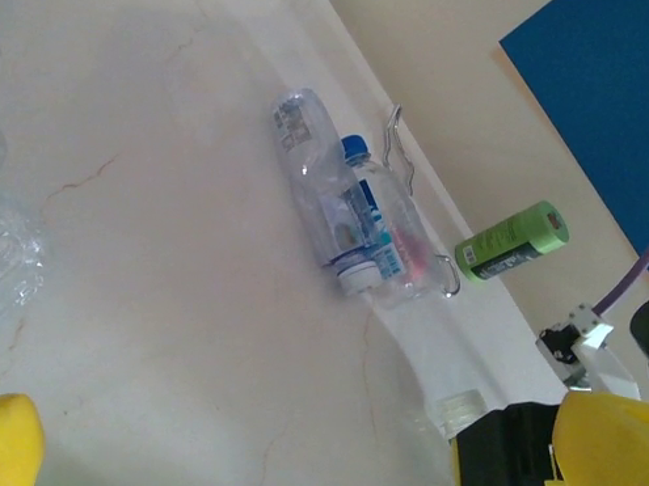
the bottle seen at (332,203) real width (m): 0.06
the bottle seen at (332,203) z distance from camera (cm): 44
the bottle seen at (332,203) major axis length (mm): 183
